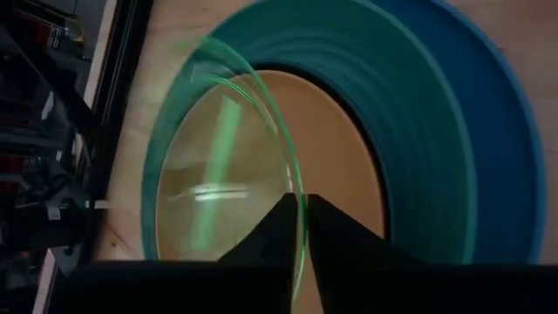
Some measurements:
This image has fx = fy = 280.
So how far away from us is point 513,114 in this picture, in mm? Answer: 121 millimeters
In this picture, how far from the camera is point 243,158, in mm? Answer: 153 millimeters
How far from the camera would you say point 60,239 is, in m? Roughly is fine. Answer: 0.38 meters
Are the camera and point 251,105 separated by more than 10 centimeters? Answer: Yep
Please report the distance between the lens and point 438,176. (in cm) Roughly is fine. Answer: 12 centimeters
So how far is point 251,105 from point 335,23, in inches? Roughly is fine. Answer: 3 inches
